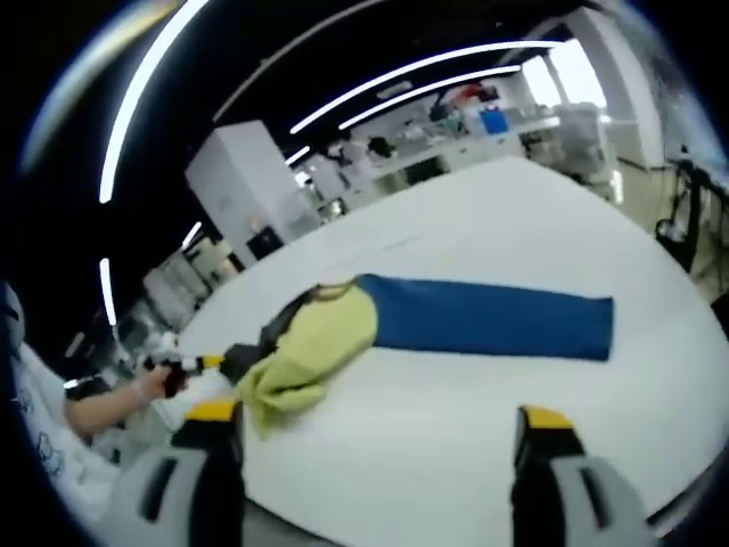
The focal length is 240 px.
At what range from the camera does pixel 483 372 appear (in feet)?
0.724

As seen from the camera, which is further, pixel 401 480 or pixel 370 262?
pixel 370 262

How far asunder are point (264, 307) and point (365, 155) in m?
4.423

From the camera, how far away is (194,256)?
16.669 feet

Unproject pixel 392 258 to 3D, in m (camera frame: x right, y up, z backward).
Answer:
(0.037, 0.083, -0.531)

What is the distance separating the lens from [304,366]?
1.013ft

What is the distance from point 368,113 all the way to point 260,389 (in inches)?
280.73

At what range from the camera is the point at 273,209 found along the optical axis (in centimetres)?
278.7

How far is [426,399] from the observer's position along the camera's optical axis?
0.753ft

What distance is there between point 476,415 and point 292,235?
317.3cm

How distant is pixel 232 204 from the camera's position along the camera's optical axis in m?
2.632

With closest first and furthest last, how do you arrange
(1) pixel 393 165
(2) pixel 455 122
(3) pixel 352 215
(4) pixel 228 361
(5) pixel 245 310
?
(4) pixel 228 361
(5) pixel 245 310
(3) pixel 352 215
(1) pixel 393 165
(2) pixel 455 122

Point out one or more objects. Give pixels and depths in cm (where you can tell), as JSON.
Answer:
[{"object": "table", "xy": [456, 455], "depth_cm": 16.6}, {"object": "template", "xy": [490, 318], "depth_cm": 26.7}, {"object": "garment", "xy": [302, 352]}]

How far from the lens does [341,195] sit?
96.55 inches

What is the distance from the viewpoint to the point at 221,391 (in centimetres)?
43.3

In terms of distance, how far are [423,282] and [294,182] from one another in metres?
3.553

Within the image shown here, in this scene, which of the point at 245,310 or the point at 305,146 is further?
the point at 305,146

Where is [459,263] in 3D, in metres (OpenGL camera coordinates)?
(0.144, 0.054, -0.391)
